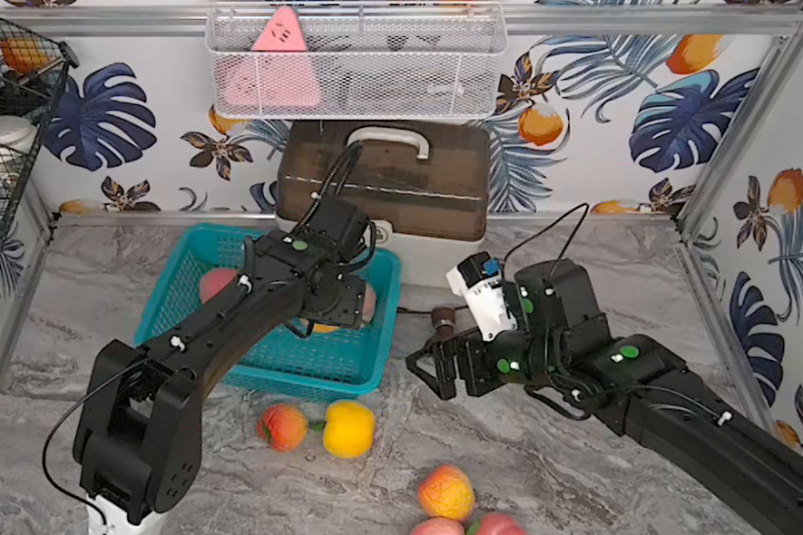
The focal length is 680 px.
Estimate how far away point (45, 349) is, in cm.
106.2
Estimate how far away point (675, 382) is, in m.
0.563
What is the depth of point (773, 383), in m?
1.039
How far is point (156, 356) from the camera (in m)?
0.558
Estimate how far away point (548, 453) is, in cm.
95.3
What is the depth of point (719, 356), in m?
1.083
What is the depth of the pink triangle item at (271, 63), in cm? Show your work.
Endpoints: (271, 18), (271, 108)
Actual size ≈ 11.6 cm
Size in pixels = 108 - 18 = 90 px
Depth = focal length × actual size / size in pixels = 680 × 11.6 / 90 = 87.6 cm
